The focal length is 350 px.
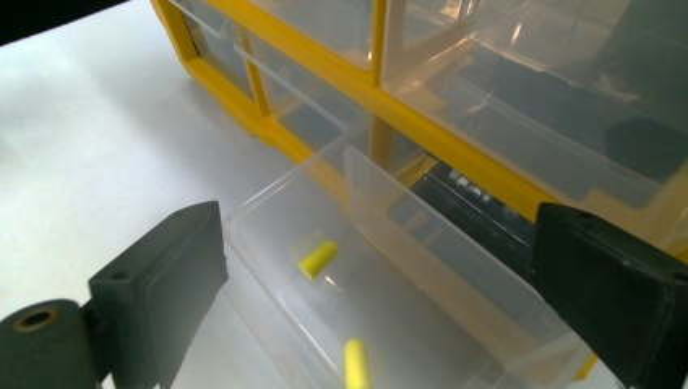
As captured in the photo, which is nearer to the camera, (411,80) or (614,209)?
(614,209)

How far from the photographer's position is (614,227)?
75 millimetres

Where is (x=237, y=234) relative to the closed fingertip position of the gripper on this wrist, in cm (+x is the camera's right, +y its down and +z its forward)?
(-5.1, 1.0, 2.8)

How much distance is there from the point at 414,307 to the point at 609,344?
150 mm

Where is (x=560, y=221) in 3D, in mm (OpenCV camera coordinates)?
(50, 6, 80)

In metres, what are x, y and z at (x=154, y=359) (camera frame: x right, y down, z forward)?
(-0.034, 0.030, 0.064)

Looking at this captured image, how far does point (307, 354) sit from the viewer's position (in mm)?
202

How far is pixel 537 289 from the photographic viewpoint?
3.58 inches

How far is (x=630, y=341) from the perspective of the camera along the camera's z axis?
0.065 m

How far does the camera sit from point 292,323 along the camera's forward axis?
0.697ft

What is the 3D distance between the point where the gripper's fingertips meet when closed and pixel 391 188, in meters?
0.043

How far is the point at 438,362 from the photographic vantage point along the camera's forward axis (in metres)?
0.196

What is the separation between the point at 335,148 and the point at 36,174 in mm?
284

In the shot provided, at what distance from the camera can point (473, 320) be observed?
18.1cm

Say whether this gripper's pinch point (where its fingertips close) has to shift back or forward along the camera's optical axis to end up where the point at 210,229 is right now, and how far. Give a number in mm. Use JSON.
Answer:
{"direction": "back", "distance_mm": 27}

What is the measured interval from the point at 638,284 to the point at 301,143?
0.742ft

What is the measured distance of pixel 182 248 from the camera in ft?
0.239

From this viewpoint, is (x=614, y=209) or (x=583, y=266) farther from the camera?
(x=614, y=209)

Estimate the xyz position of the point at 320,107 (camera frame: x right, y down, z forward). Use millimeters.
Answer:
(-12, -45, 183)

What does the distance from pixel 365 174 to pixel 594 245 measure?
0.104 m

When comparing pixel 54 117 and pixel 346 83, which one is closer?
pixel 346 83

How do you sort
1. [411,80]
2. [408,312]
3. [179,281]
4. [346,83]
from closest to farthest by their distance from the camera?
[179,281] → [411,80] → [346,83] → [408,312]

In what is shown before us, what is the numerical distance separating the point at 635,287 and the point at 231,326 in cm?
20.3

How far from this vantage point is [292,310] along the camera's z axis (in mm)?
217

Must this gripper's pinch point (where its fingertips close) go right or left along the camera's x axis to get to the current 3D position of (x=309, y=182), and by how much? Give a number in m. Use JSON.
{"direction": "left", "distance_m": 0.024}

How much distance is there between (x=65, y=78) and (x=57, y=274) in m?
0.239

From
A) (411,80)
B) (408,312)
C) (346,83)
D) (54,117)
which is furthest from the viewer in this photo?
(54,117)
